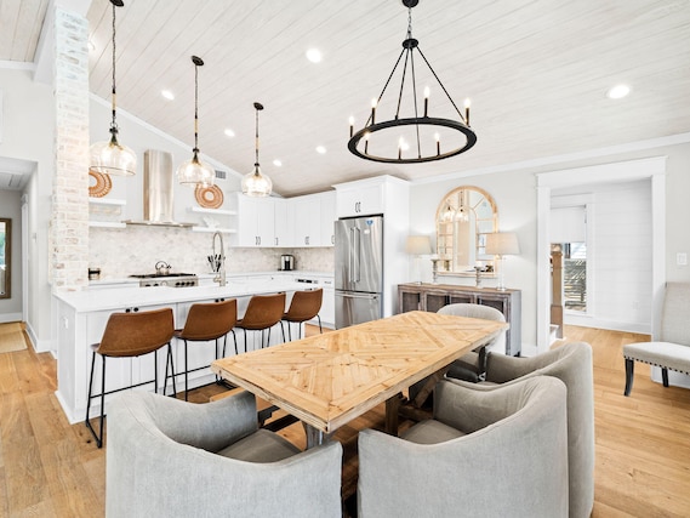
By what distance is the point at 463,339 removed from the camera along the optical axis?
6.26ft

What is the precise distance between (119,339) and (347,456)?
172cm

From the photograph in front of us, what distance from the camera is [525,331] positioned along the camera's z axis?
4.16 meters

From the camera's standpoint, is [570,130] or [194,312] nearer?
[194,312]

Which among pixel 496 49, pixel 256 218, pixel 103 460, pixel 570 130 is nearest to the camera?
pixel 103 460

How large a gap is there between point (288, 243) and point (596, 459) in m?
5.60

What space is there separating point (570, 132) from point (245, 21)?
11.1 ft

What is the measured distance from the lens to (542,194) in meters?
4.03

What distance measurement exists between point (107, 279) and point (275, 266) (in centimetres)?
299

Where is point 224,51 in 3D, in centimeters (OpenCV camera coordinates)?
(-124, -216, 359)

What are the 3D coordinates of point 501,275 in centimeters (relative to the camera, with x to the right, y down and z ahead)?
(196, 21, 415)

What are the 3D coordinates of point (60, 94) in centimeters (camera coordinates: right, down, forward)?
(-268, -156, 332)

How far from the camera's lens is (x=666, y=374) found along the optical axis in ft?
10.3

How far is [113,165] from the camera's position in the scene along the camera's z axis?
2709 mm

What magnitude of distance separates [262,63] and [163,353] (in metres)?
3.02

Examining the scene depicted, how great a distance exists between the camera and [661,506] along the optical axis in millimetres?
1675

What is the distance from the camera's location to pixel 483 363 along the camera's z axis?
2.21 metres

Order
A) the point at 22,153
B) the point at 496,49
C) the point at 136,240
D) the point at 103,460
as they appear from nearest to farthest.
the point at 103,460, the point at 496,49, the point at 22,153, the point at 136,240

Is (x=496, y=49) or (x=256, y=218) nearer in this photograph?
(x=496, y=49)

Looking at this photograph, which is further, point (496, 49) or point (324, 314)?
point (324, 314)

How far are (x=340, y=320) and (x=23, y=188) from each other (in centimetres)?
592

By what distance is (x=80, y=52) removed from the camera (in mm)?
3422

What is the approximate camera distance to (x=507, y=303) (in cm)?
388
